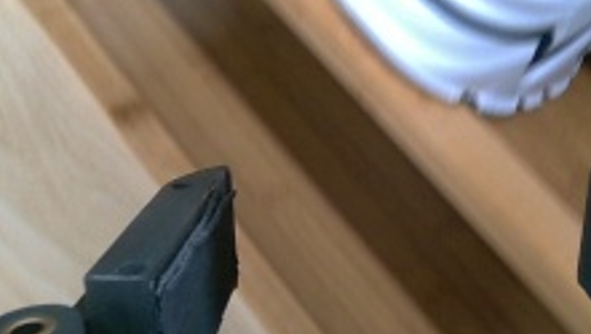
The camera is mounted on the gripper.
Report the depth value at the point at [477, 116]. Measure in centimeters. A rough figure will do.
17 cm
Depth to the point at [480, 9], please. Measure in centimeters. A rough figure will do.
15 cm
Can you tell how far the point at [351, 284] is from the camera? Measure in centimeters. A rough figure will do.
33 cm
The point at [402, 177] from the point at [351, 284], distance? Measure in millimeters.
86 mm
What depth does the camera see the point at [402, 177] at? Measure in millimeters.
379 mm
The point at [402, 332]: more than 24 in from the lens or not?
no
